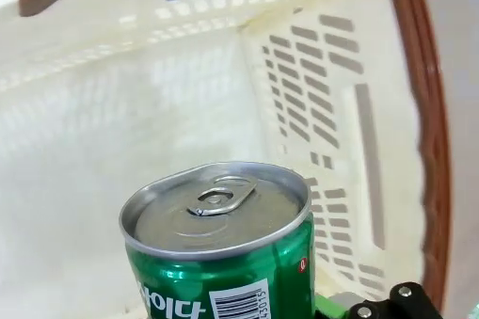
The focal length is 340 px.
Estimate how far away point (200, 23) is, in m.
0.231
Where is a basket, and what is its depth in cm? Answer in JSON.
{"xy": [291, 59], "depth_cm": 23.0}
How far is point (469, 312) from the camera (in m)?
0.508
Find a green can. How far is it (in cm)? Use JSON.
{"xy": [219, 245], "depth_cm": 8.4}
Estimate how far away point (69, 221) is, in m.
0.290
